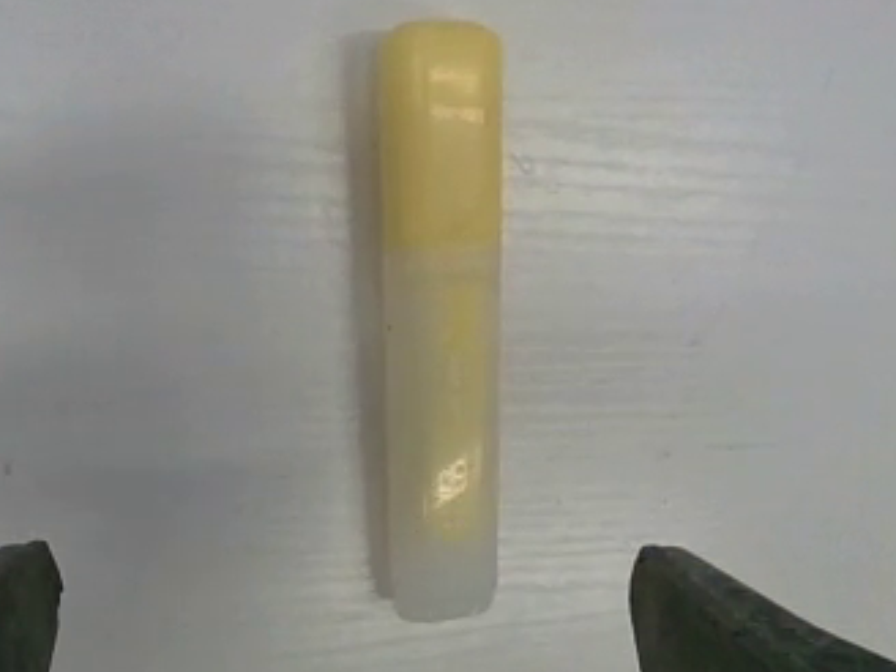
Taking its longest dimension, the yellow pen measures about 11.8 cm.
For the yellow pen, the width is 2.2 cm.
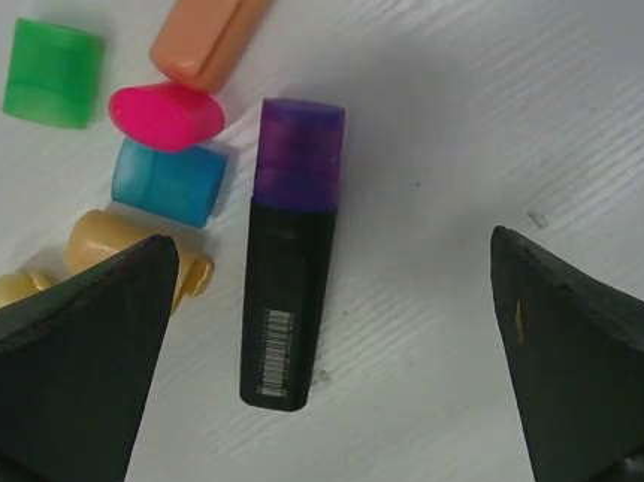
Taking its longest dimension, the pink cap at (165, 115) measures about 3.4 cm.
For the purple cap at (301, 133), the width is 2.4 cm.
